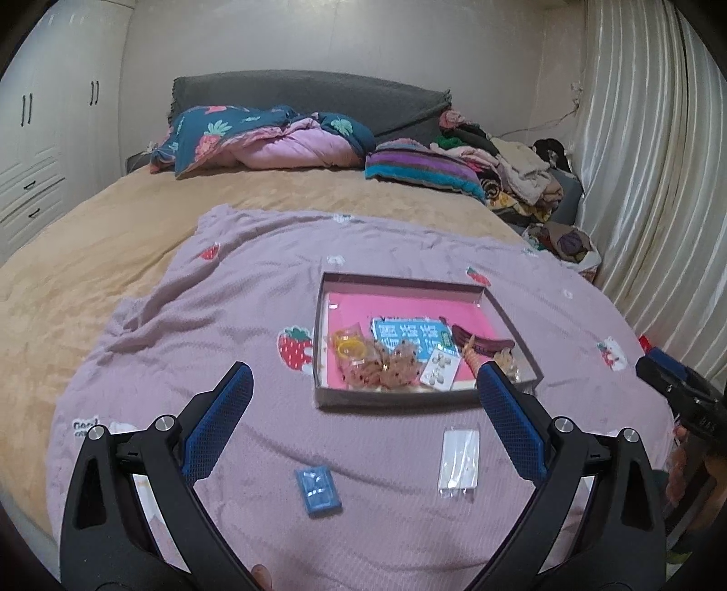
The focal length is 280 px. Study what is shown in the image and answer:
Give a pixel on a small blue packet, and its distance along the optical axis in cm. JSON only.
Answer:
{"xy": [317, 492], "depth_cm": 19.3}

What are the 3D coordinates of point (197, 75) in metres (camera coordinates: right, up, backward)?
(-1.309, 1.699, -1.433)

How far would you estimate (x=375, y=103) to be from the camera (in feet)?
5.676

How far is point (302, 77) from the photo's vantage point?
159.6 cm

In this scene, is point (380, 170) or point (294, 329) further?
point (380, 170)

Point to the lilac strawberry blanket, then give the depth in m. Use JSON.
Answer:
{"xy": [226, 282], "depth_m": 0.409}

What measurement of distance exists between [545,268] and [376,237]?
501mm

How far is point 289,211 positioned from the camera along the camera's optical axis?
740mm

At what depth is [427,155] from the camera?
121.4 cm

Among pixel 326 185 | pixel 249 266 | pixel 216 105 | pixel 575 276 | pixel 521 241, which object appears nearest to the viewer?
pixel 249 266

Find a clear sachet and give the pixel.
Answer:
(460, 457)

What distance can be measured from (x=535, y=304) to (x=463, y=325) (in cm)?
21.9

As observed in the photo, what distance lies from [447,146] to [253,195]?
1459 millimetres

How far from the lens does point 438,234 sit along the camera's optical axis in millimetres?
743

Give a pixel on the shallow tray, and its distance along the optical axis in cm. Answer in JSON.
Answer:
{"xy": [409, 398], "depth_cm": 28.3}

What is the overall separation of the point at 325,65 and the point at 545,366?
231.6 cm

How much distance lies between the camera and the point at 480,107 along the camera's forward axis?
184.4 cm

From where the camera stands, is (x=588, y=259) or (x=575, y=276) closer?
(x=575, y=276)

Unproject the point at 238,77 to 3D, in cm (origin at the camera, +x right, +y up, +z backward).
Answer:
(-92.4, 157.2, -148.2)

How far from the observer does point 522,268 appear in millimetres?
659

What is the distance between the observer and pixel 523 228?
166.9 centimetres
